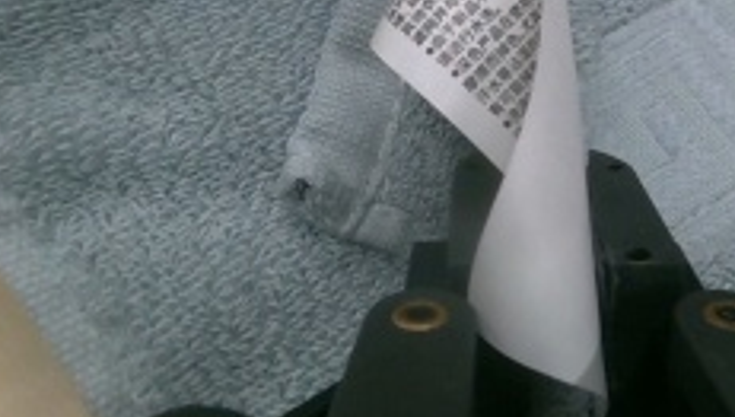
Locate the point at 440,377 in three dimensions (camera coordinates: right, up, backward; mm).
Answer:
(7, -16, -65)

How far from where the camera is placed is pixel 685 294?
0.076m

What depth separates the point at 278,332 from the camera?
9.9cm

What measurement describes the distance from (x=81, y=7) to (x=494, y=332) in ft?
0.291

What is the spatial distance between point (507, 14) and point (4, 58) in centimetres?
8.1

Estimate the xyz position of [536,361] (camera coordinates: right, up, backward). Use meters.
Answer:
(0.020, -0.018, -0.082)

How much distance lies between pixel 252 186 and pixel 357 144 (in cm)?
1.8

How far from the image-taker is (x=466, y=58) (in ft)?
0.382

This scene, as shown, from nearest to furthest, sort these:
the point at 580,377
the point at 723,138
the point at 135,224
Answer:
the point at 580,377, the point at 135,224, the point at 723,138

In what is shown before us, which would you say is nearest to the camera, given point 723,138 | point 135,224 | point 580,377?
point 580,377

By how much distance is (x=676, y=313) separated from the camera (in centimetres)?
7.1

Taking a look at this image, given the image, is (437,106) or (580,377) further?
(437,106)

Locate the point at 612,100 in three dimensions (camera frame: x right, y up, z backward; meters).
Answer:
(0.054, 0.024, -0.146)

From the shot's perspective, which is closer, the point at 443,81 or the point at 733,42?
the point at 443,81

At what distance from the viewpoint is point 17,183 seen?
103mm

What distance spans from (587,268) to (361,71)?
2.34 inches

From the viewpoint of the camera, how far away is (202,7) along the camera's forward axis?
0.132m

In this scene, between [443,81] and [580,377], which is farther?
[443,81]

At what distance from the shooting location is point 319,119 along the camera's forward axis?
12.1 cm

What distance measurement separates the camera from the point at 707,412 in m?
0.061

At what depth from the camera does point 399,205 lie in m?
0.114

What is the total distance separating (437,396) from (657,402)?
33 millimetres
